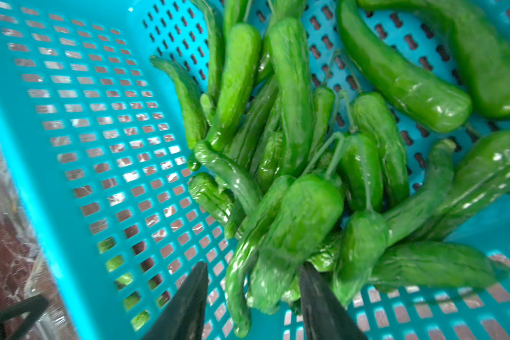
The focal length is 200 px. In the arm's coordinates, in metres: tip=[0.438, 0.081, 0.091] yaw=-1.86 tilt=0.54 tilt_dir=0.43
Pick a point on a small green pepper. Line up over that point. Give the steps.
Small green pepper: at (188, 90)
Where the gripper would land: (261, 260)
Gap right in the image: about -0.077 m
Gap up in the image: about 0.095 m
Image right, in the arm's axes = (cos(yaw), sin(yaw)) = (cos(-1.86), sin(-1.86)) = (-0.285, -0.958)
Image up, in the arm's axes = (-sin(yaw), cos(yaw)) = (0.958, -0.285)
Move = gap right * image right + gap up * image up = -0.077 * (-0.285, -0.958) + 0.095 * (0.958, -0.285) = (0.113, 0.047) m
Goal = tip + move = (0.438, 0.081) + (0.113, 0.047) = (0.551, 0.128) m
Length of the move = sqrt(0.113^2 + 0.047^2) = 0.122 m
Lined up before moving (within 0.02 m)? 0.122 >= 0.02, so no
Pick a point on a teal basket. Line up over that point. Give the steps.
Teal basket: at (83, 112)
Where the gripper would land: (261, 260)
Gap right in the image: about -0.124 m
Gap up in the image: about 0.075 m
Image right, in the arm's axes = (cos(yaw), sin(yaw)) = (cos(-1.86), sin(-1.86)) = (-0.285, -0.958)
Image up, in the arm's axes = (-sin(yaw), cos(yaw)) = (0.958, -0.285)
Move = gap right * image right + gap up * image up = -0.124 * (-0.285, -0.958) + 0.075 * (0.958, -0.285) = (0.107, 0.097) m
Goal = tip + move = (0.438, 0.081) + (0.107, 0.097) = (0.545, 0.178) m
Length of the move = sqrt(0.107^2 + 0.097^2) = 0.144 m
Lined up before moving (within 0.02 m)? 0.144 >= 0.02, so no
